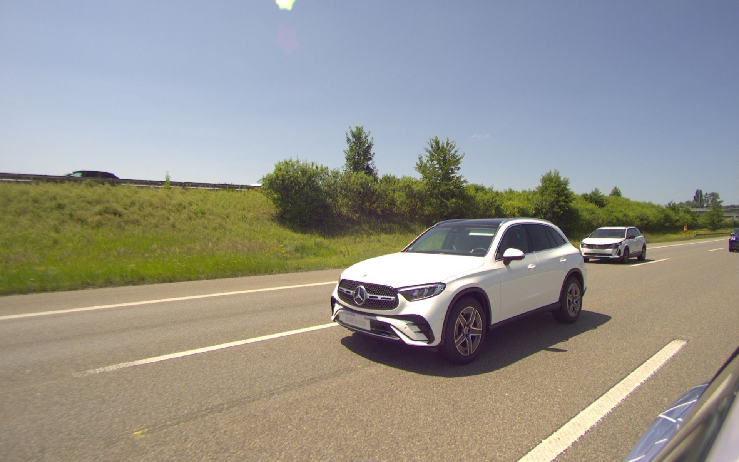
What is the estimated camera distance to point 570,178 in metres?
44.2

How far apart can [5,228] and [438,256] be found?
17371mm

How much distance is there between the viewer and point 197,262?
40.7 ft

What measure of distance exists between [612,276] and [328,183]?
1865 centimetres

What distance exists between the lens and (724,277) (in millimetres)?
11670

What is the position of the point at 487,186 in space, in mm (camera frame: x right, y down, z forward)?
(12917, -4048, 40342)

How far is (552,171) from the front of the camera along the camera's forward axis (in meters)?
45.6

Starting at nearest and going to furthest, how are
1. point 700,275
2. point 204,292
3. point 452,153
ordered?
point 204,292 → point 700,275 → point 452,153

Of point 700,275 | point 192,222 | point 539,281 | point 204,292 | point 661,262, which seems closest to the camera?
point 539,281

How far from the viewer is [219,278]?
38.5 ft

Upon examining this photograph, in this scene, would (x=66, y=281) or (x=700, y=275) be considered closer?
(x=66, y=281)

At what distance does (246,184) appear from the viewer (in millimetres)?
28115

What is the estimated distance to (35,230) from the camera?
49.1ft

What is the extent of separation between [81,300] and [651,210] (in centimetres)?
8999

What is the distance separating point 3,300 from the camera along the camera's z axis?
7.86 metres

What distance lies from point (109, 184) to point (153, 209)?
400 cm

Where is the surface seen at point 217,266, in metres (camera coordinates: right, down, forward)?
(-4.71, 1.23, 12.26)

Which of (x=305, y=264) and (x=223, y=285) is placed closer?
(x=223, y=285)

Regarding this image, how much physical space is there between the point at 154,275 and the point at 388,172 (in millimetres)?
22772

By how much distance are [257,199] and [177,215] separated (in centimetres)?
671

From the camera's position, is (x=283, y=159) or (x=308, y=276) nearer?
(x=308, y=276)

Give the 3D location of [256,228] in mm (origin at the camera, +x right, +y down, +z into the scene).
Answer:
(-6195, 112, 21863)

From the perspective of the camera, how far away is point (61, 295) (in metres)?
8.44
